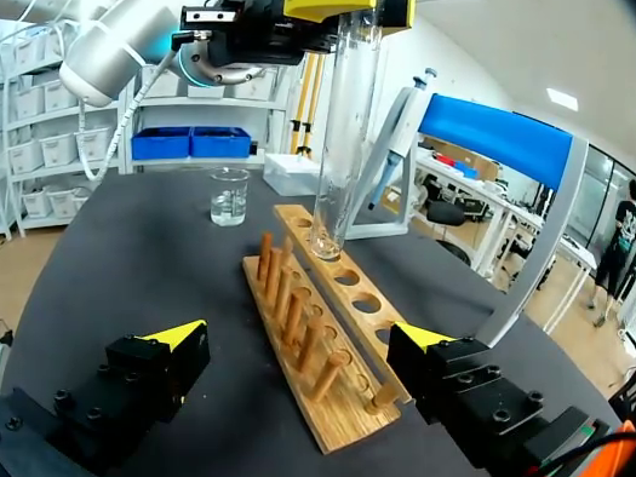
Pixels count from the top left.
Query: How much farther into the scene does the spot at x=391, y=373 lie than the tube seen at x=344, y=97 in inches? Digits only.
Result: 0.9
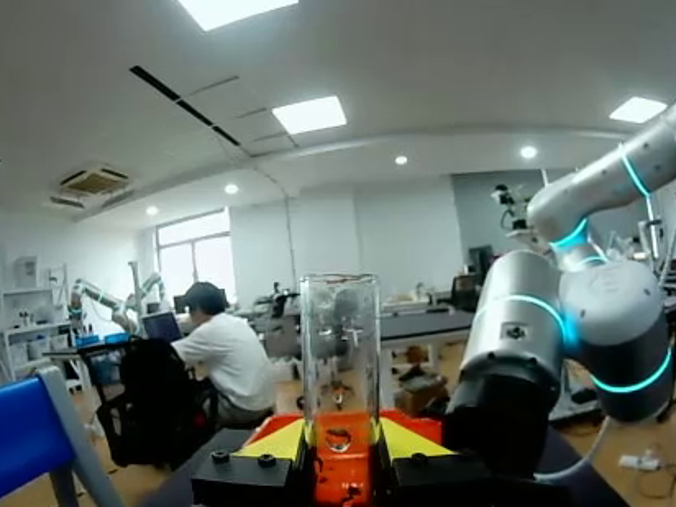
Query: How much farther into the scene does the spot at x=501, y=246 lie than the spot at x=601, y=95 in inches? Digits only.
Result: 99.2
